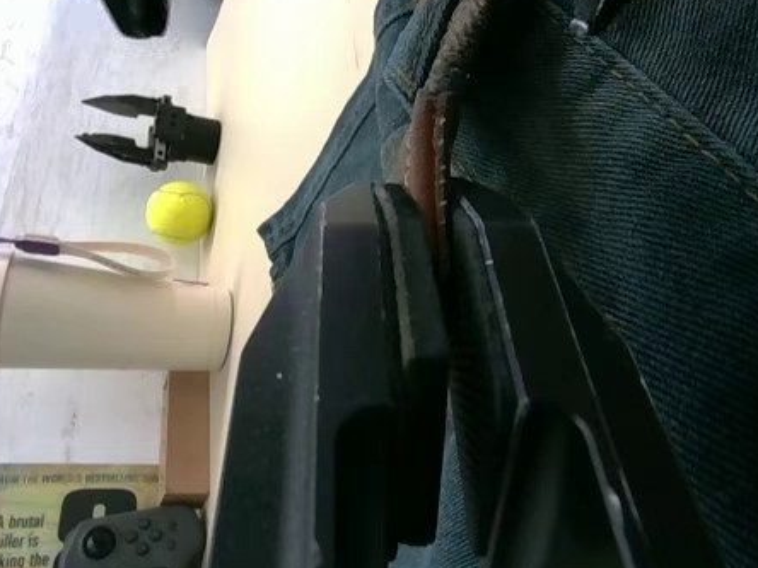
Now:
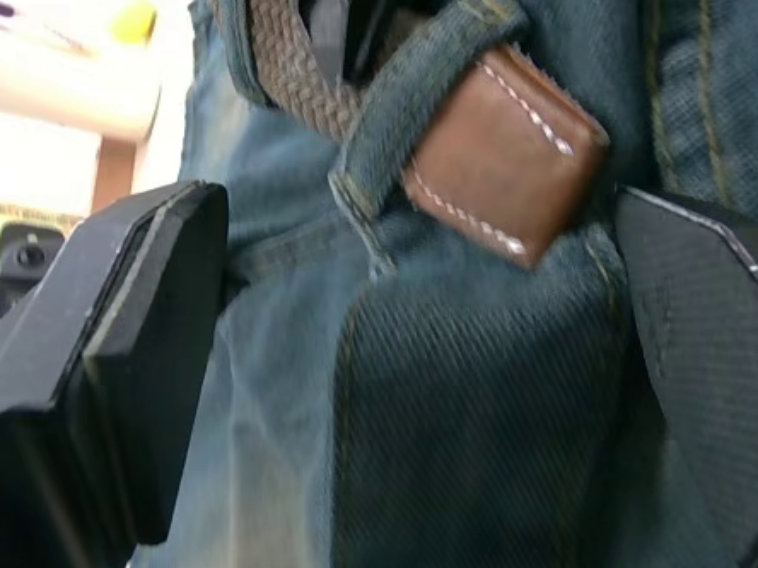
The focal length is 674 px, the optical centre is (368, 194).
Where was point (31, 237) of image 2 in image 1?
[98, 511]
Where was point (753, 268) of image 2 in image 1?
on the gripper
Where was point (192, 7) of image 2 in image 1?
[266, 221]
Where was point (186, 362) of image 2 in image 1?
on the gripper
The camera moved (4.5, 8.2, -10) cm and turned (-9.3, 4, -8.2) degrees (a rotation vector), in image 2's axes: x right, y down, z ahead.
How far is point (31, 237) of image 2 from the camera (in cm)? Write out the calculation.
In image 1: (98, 511)
Lens distortion: small
With the camera's turn undone = (98, 511) rotated by (9.3, -4, 8.2) degrees = (25, 351)
Parallax in y = 351 − 237 = 114 px
Pixels from centre = 351 − 194 = 157 px
Depth = (focal length × move down − pixels from centre × move ahead) / parallax = (674 × 8.2 − 157 × (-10)) / 114 = (5526.8 − (-1570)) / 114 = 7096.8 / 114 = 62.3 cm
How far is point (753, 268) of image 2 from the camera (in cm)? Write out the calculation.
In image 1: it moves with the camera, so can't triangulate
Depth by eye ≈ 6.5 cm
